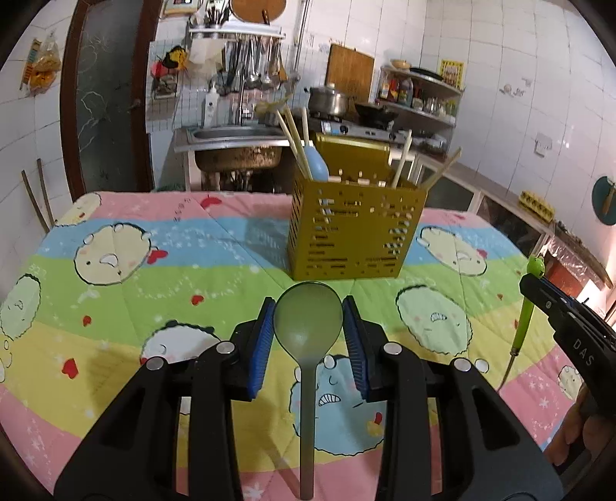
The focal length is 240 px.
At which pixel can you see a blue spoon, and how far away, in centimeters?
(318,166), 26.9 centimeters

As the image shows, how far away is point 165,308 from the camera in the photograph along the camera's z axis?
0.720 feet

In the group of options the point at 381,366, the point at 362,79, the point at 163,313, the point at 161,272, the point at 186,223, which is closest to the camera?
the point at 381,366

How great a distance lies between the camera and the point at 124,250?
27.0 cm

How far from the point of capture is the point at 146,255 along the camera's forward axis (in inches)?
10.79

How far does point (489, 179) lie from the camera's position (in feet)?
4.846

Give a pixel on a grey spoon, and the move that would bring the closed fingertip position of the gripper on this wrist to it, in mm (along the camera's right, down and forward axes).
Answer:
(308, 322), offset (1, 3, -19)

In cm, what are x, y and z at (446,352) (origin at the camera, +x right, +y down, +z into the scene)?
(15.9, 12.3, 21.9)

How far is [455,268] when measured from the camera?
35.0cm

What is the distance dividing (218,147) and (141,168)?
76.1 centimetres

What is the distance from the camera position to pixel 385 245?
11.41 inches

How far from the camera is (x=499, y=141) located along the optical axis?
4.287ft

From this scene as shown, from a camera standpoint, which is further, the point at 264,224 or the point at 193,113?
the point at 193,113

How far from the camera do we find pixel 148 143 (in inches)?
44.08

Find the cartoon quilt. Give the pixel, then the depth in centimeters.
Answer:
(115, 293), 21.2 centimeters

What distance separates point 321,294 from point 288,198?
14.40 inches

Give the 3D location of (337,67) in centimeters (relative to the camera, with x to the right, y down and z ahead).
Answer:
(21.7, -131.0, 138.6)

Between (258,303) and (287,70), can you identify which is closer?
(258,303)

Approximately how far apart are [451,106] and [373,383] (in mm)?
2282

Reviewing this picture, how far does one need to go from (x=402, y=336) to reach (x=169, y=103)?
5.077 feet
